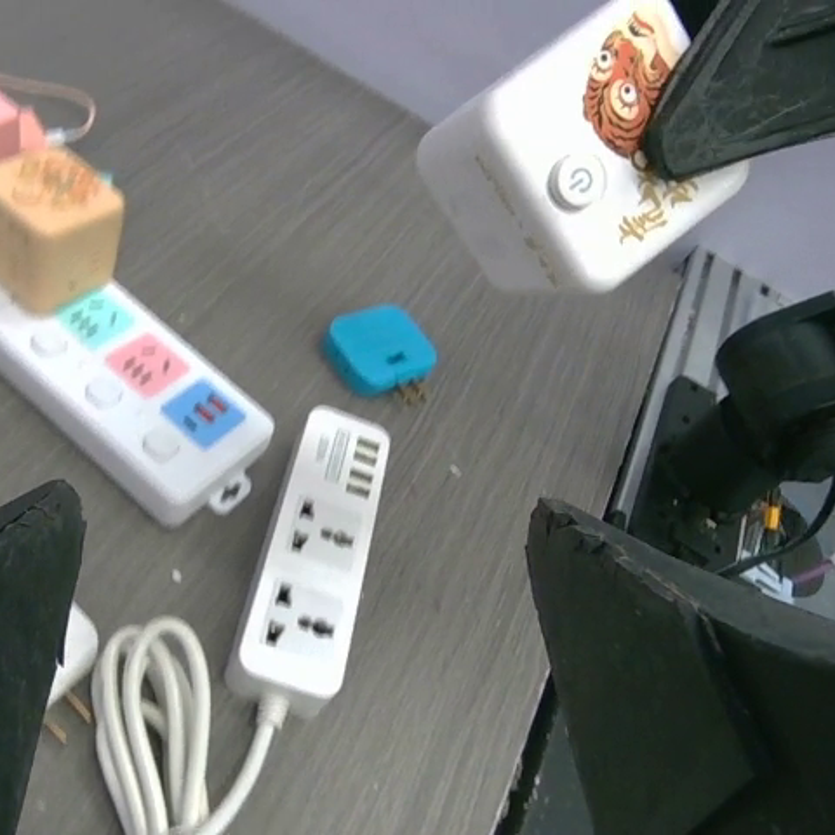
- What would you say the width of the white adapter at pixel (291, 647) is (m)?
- 0.049 m.
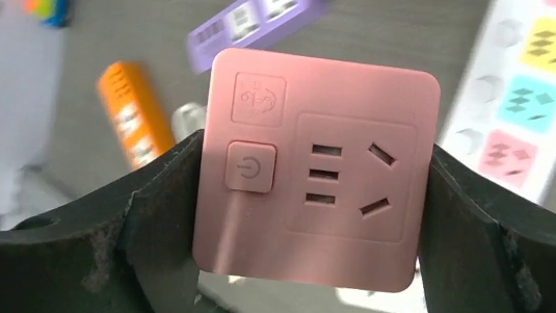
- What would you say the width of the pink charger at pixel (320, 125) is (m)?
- 0.056 m.
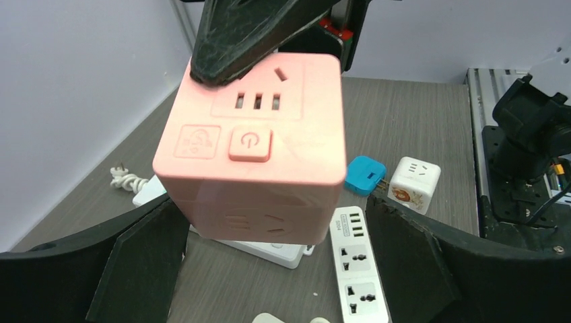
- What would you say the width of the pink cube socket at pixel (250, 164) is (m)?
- 0.058 m.
